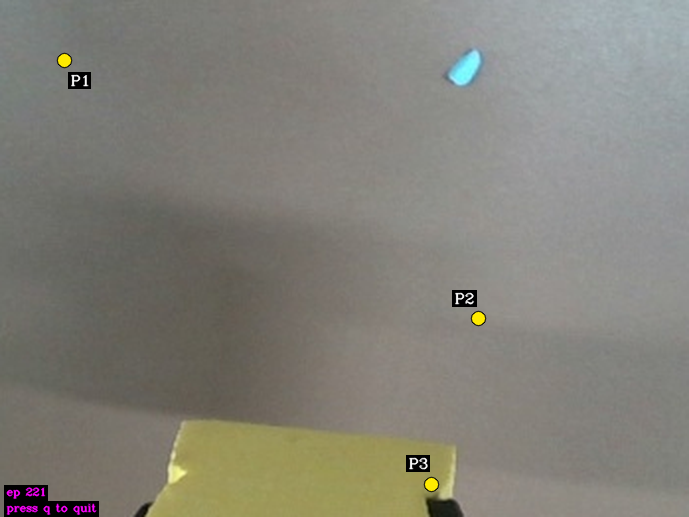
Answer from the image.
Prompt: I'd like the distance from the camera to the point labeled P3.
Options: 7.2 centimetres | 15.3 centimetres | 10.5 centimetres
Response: 15.3 centimetres

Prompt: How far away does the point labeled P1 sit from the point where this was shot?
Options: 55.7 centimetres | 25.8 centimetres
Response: 25.8 centimetres

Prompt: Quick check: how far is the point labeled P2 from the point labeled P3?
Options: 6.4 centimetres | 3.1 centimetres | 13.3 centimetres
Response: 13.3 centimetres

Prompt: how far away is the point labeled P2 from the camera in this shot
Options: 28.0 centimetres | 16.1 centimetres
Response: 28.0 centimetres

